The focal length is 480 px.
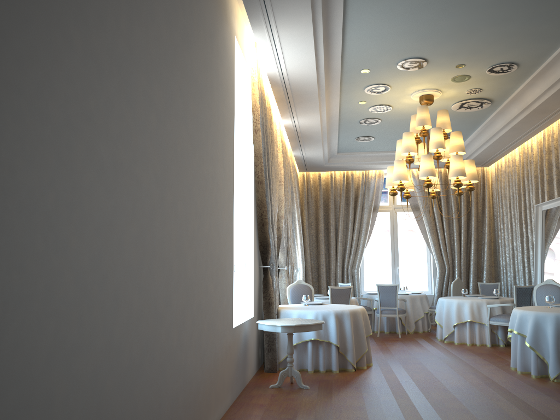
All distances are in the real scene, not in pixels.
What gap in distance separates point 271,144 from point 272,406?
4012mm

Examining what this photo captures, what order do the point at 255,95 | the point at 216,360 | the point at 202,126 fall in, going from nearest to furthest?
the point at 202,126 → the point at 216,360 → the point at 255,95

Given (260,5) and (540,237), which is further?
(540,237)

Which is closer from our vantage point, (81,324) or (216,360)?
(81,324)

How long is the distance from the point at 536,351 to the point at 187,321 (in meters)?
4.89

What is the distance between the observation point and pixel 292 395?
539cm

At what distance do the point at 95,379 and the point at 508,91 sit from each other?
26.2 feet

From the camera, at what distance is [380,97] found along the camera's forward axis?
27.3 ft

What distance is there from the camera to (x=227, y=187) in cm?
502

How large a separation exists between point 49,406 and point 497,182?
1237cm

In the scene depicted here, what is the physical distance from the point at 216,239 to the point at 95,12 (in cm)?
257

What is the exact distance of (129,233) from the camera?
101 inches

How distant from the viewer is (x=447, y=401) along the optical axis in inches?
201

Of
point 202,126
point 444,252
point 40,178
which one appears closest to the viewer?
point 40,178

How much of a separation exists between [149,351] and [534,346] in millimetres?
5383

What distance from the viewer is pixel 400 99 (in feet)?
27.5

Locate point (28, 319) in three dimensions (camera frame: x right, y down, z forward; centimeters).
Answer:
(-88, 38, 170)

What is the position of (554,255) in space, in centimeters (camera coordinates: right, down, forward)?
(487, 80, 859)

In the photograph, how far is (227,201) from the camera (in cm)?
498

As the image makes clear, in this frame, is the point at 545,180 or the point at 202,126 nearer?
the point at 202,126

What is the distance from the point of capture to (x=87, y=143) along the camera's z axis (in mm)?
2136

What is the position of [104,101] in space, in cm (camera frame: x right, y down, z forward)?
(-83, -52, 231)

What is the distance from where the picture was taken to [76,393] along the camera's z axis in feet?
6.59
